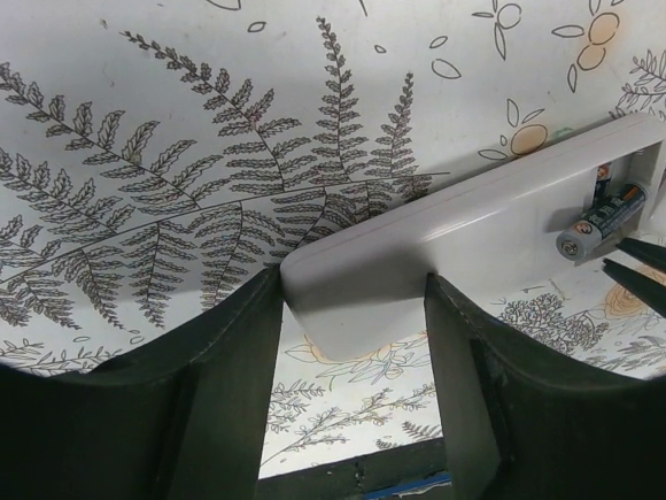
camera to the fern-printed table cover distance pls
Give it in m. 0.114 m
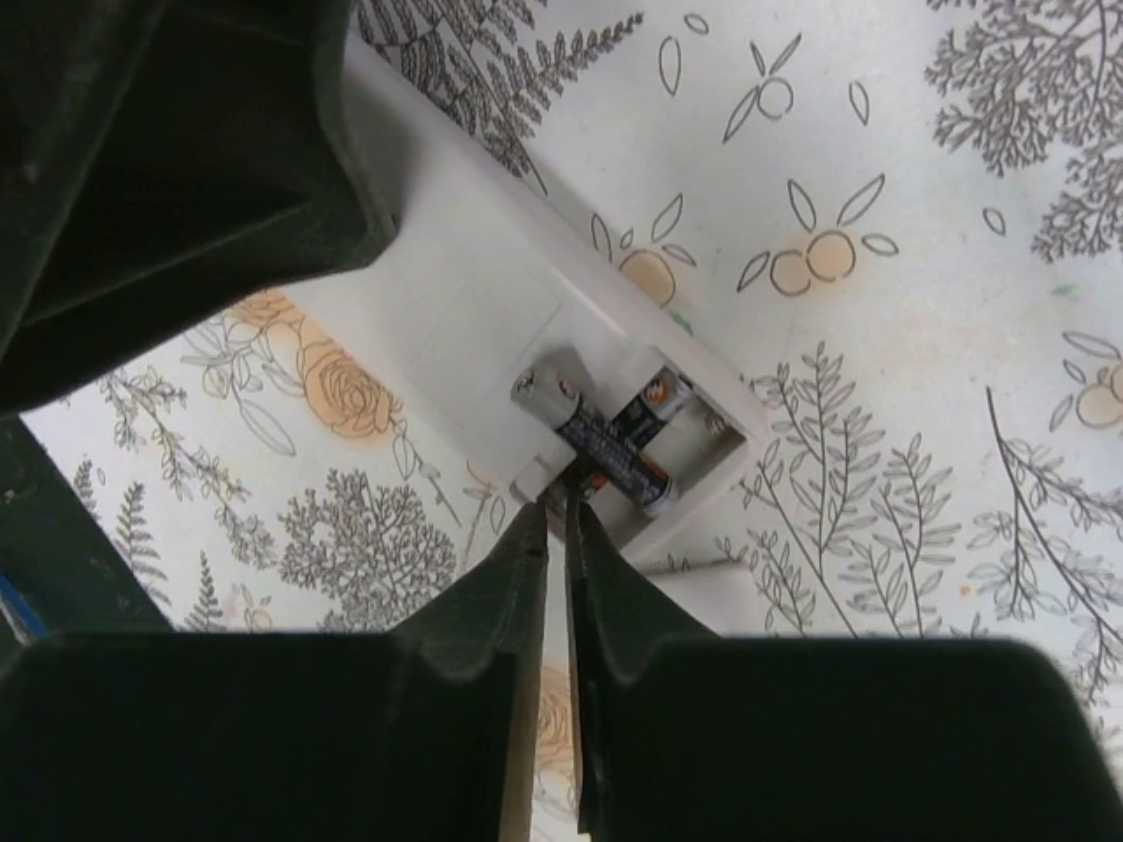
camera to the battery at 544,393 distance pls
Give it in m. 0.135 m
